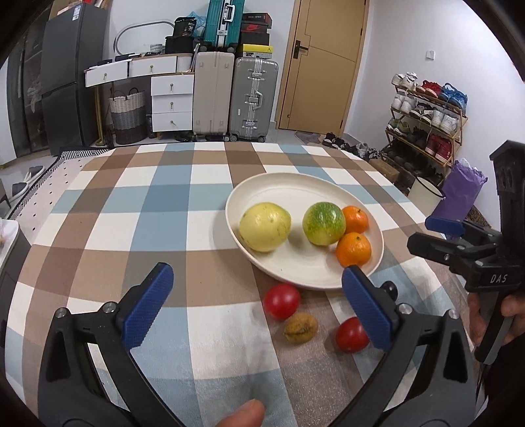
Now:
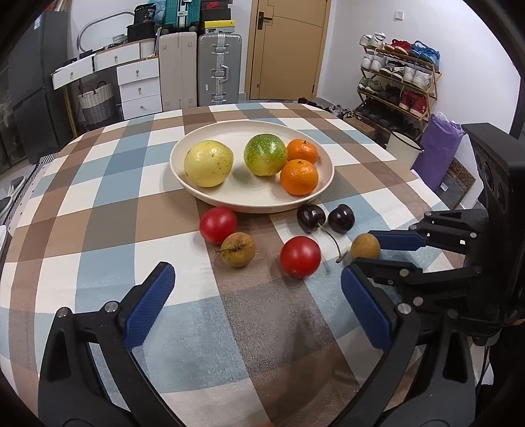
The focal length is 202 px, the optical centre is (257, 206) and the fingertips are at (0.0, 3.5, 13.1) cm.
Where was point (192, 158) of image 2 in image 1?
[250, 222]
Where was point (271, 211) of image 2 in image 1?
[328, 288]
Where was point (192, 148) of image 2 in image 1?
[249, 211]
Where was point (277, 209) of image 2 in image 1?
[336, 287]
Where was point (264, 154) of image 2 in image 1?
[326, 227]
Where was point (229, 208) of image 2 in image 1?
[293, 286]
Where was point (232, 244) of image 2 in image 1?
[301, 327]
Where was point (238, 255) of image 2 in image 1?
[304, 336]
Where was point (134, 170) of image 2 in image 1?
[177, 214]
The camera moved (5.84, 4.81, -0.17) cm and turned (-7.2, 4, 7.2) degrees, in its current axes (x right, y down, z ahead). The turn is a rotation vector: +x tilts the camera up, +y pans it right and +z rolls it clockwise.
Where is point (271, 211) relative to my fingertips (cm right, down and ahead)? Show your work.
In image 1: (328, 288)
Lens distortion: too large to triangulate
Estimated depth ≈ 20.5 cm
Right of the camera = (x − centre x) × depth ÷ focal length = (271 − 257) × 20.5 ÷ 202 = 1.4 cm
Down from the camera = (y − centre y) × depth ÷ focal length = (211 − 206) × 20.5 ÷ 202 = 0.5 cm
From the fingertips = (right, down, depth) − fingertips = (1.4, 0.5, 20.5) − (0.0, 3.5, 13.1) = (1.4, -3.0, 7.4) cm
Between the fingers? no
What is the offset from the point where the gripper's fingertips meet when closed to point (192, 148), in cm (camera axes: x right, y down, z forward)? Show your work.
In image 1: (249, 211)
Lens distortion: too large to triangulate
Estimated depth ≈ 22.2 cm
Right of the camera ≈ -7.5 cm
Down from the camera ≈ -6.7 cm
From the fingertips = (right, down, depth) − fingertips = (-7.5, -6.7, 22.2) − (0.0, 3.5, 13.1) = (-7.5, -10.2, 9.1) cm
Between the fingers? no
